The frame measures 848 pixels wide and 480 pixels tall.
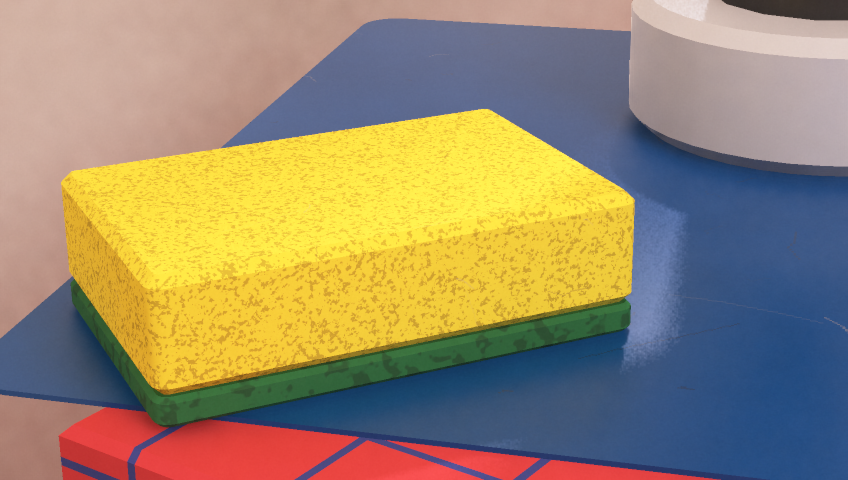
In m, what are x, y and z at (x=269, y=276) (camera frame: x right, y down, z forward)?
(-0.027, 0.006, 0.304)

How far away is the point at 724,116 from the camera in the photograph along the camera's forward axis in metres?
0.427

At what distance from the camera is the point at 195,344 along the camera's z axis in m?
0.302

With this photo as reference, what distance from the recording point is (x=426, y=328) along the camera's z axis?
321 mm

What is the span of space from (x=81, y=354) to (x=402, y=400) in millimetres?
66

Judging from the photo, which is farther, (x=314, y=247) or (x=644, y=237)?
(x=644, y=237)

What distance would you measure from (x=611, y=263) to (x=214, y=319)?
0.264 ft

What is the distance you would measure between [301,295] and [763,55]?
16.0 centimetres

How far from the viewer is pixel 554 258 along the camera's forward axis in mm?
328

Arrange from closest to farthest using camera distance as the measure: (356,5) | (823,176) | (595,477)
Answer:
(595,477) < (823,176) < (356,5)

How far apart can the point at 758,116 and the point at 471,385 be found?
5.40 inches

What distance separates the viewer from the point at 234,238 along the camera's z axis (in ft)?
1.024

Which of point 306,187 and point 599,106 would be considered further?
point 599,106

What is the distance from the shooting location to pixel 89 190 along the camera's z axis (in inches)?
13.25

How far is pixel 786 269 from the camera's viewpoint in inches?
14.61

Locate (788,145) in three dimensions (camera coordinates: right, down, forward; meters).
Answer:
(0.089, -0.023, 0.421)

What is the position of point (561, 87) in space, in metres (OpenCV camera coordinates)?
(0.040, -0.044, 0.499)

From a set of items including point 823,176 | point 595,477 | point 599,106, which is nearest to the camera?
point 595,477

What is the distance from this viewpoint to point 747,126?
0.424m

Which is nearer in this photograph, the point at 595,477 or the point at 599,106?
the point at 595,477

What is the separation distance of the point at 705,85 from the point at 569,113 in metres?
0.056

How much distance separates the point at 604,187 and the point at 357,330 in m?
0.058

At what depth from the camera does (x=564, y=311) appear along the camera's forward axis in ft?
1.100
